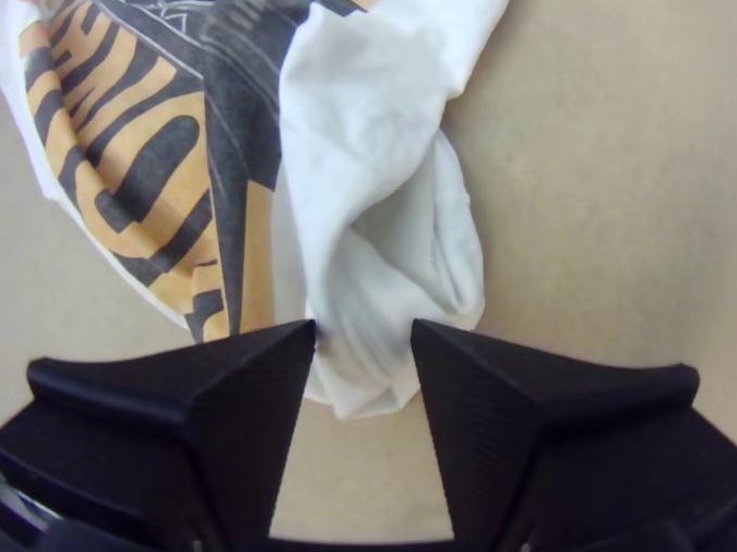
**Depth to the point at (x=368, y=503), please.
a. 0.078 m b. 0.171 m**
b. 0.171 m

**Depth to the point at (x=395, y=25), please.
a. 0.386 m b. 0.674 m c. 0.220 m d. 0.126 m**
d. 0.126 m

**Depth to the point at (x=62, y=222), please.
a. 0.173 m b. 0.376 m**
a. 0.173 m

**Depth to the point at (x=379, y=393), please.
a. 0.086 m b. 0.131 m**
b. 0.131 m

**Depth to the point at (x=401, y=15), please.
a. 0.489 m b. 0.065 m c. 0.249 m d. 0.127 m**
d. 0.127 m

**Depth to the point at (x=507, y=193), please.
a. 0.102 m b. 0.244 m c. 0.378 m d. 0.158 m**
d. 0.158 m

